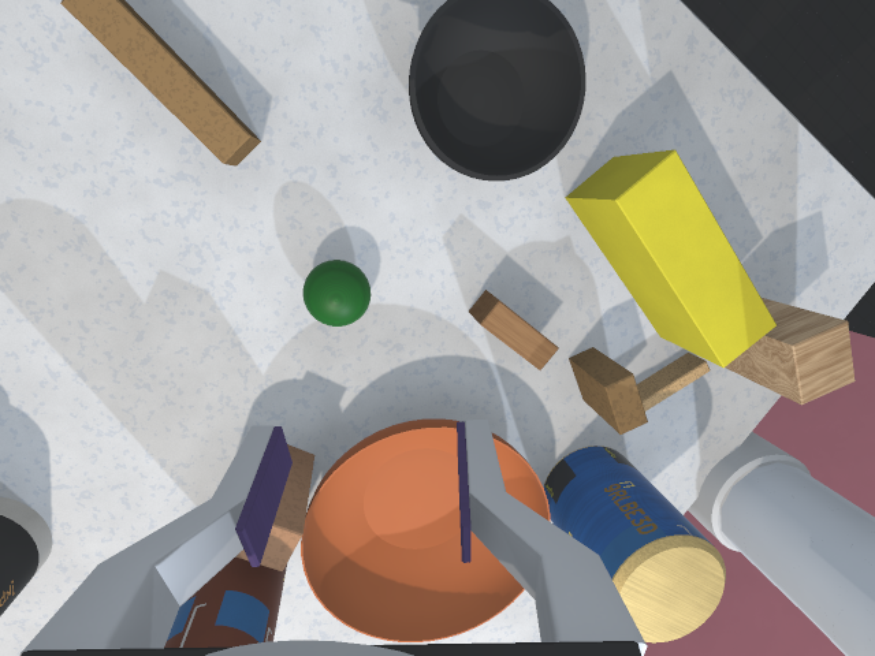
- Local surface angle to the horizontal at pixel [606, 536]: 90°
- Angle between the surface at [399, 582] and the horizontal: 35°
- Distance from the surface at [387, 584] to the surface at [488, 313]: 21.7 cm
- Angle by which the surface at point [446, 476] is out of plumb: 90°
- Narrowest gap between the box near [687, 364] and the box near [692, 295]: 2.4 cm
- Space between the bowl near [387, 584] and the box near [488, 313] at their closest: 5.0 cm
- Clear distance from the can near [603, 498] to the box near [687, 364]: 3.1 cm
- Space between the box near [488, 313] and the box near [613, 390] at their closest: 2.9 cm
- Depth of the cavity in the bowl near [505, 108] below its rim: 4.0 cm
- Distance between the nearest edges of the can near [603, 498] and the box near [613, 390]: 3.7 cm
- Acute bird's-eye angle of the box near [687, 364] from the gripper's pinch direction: 29°
